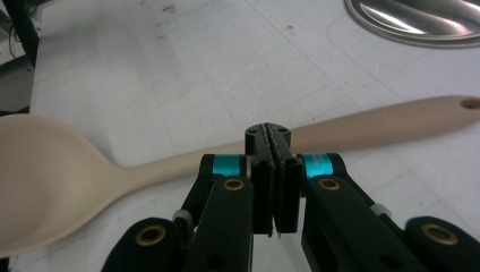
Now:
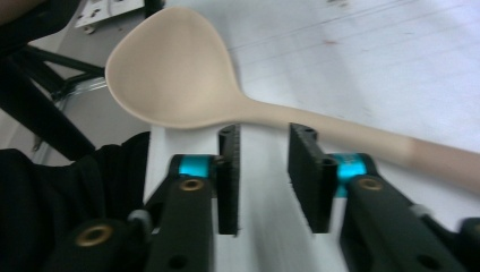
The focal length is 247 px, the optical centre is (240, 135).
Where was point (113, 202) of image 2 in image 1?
hidden
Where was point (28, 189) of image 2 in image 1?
out of view
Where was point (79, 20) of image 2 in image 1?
out of view
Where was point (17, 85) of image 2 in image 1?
out of view
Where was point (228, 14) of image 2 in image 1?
[91, 30]
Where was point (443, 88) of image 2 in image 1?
[220, 52]
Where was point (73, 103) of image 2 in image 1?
out of view
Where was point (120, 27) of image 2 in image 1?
[29, 67]
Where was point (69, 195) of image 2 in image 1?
out of view
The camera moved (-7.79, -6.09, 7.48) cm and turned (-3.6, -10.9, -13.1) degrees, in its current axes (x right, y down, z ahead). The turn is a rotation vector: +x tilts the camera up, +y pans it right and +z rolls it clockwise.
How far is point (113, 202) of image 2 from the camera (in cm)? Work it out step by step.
In image 1: hidden, so can't triangulate
Depth by eye ~ 24.9 cm
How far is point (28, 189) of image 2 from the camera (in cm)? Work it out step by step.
In image 1: out of view, so can't triangulate
Depth by eye ~ 22.8 cm
